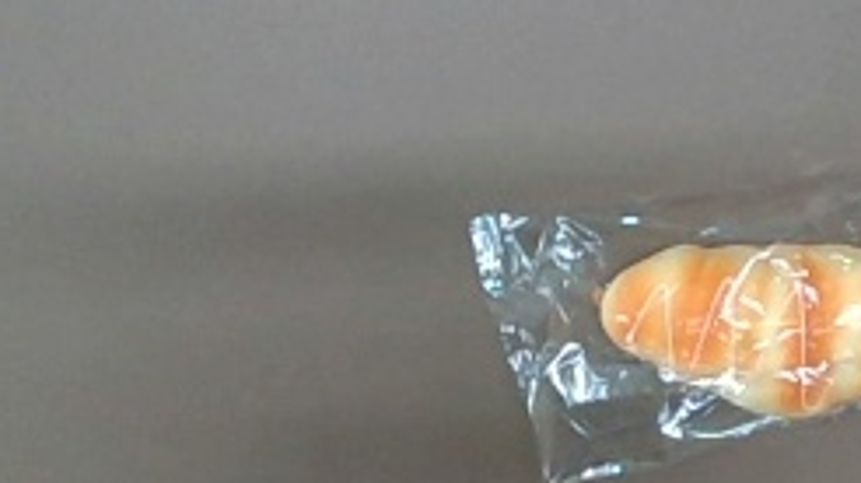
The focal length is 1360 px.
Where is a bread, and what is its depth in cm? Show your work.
Location: (789, 327)
Opposite edges: (785, 246), (785, 414)
Size in the image = 414 - 246 = 168 px
Real size: about 5.9 cm
Depth = focal length * real size / size in the image = 1360 * 5.9 / 168 = 47.8 cm
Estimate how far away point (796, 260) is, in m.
0.472
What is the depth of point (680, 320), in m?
0.474
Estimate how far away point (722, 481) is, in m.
0.520
